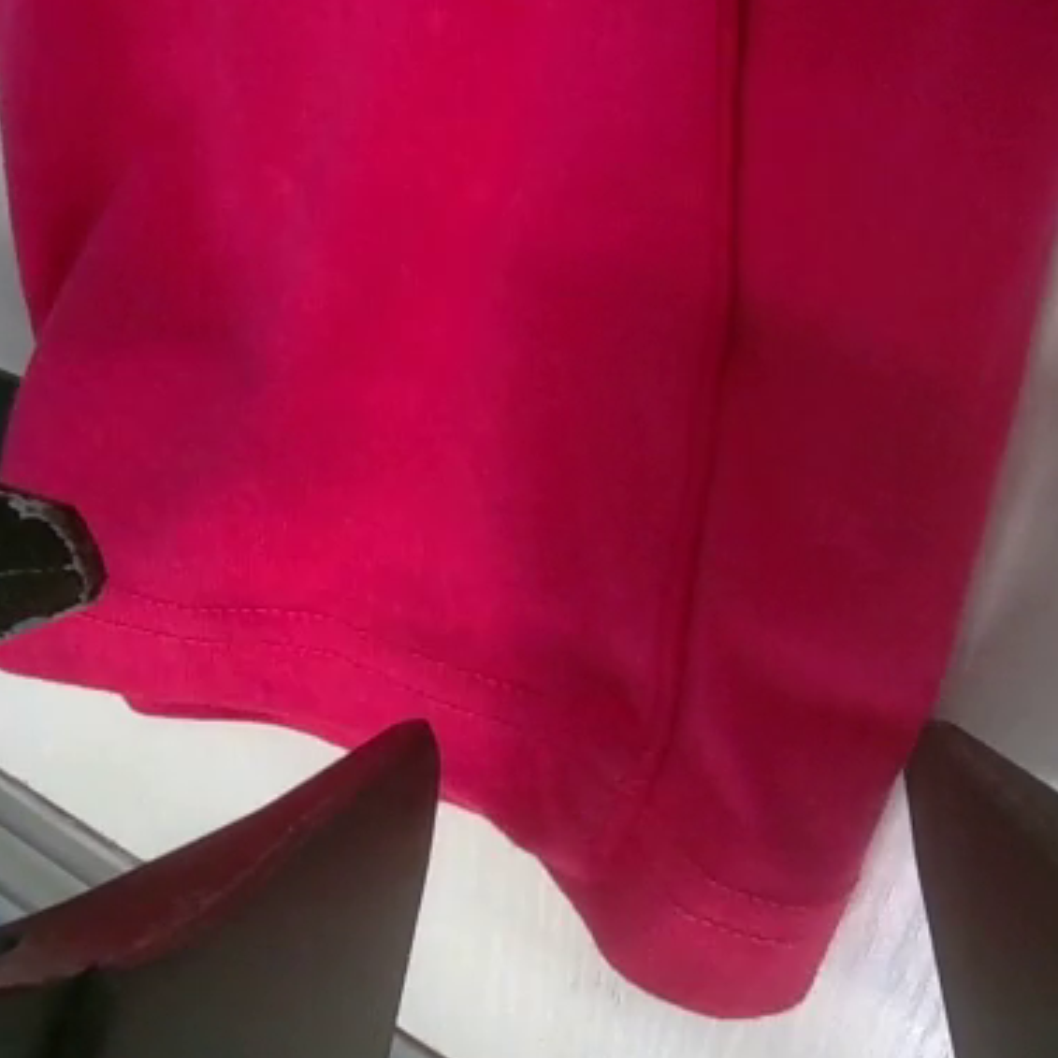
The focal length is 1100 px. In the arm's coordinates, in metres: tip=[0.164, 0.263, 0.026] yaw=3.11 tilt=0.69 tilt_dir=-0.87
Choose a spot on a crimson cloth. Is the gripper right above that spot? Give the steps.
Crimson cloth: at (531, 315)
Where the gripper would land: (677, 743)
Offset right in the picture ≈ -0.025 m
Offset up in the picture ≈ 0.056 m
Picture right, in the arm's axes = (cos(yaw), sin(yaw)) = (cos(3.11), sin(3.11)) = (-1.000, 0.032)
Picture up, in the arm's axes = (-sin(yaw), cos(yaw)) = (-0.032, -1.000)
Move = offset right × picture right + offset up × picture up = -0.025 × (-1.000, 0.032) + 0.056 × (-0.032, -1.000) = (0.023, -0.057) m
New position = tip + move = (0.164, 0.263) + (0.023, -0.057) = (0.187, 0.206) m
Length of the move = √(0.023² + (-0.057)²) = 0.061 m
Lined up (within 0.02 m)? 0.061 ≥ 0.02, so no
